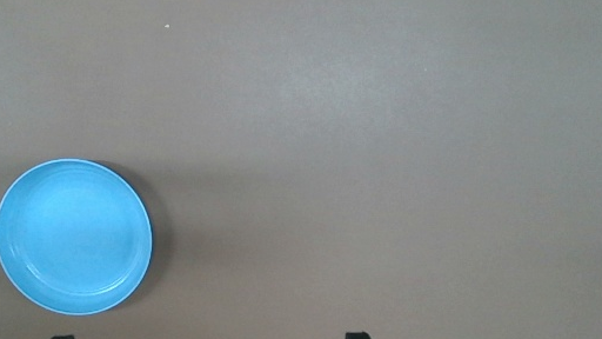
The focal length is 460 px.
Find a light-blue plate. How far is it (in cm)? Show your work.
Location: (72, 224)
Opposite edges: (17, 180), (130, 293)
Span in the image = sqrt((130 - 17)**2 + (293 - 180)**2) = 160 px
Real span ~ 19.5 cm
Distance = focal length * real span / span in the image = 460 * 19.5 / 160 = 56.1 cm
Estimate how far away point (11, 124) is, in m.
0.566
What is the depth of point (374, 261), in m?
0.570
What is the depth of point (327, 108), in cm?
54.9
